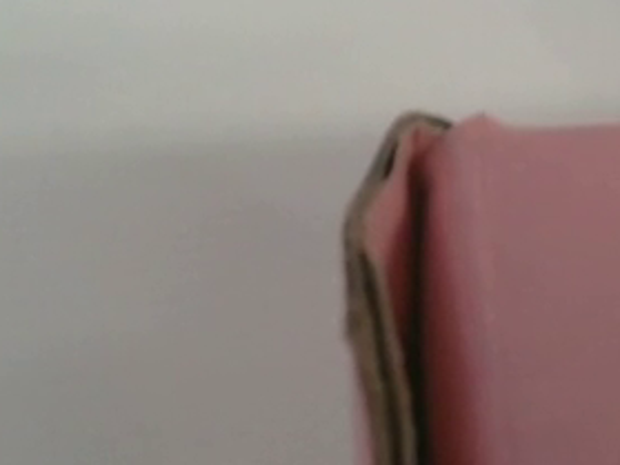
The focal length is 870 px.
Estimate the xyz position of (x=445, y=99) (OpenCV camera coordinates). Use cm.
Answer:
(4.7, -4.5, 29.8)

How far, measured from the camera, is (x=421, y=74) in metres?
0.303

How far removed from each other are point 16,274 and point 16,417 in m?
0.038

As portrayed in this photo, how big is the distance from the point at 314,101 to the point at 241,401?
0.351 feet

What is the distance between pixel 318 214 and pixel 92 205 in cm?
6.3

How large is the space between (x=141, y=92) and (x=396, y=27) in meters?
0.097

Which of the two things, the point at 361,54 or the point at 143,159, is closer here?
the point at 143,159

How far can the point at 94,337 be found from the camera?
8.73 inches

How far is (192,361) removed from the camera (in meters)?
0.223

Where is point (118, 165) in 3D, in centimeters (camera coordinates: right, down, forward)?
(-5.2, -1.8, 25.2)

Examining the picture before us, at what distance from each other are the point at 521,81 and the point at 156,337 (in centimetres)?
16.6

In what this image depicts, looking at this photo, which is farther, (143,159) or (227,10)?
(227,10)

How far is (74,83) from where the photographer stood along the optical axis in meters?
0.265

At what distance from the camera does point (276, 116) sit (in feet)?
0.906

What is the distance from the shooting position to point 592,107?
1.032ft

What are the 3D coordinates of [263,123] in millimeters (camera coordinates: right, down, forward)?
(-13, -33, 273)

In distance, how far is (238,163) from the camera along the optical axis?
26.3 centimetres

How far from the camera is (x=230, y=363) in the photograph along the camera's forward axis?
0.225m

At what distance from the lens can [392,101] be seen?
0.957 ft

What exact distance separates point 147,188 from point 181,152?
16mm
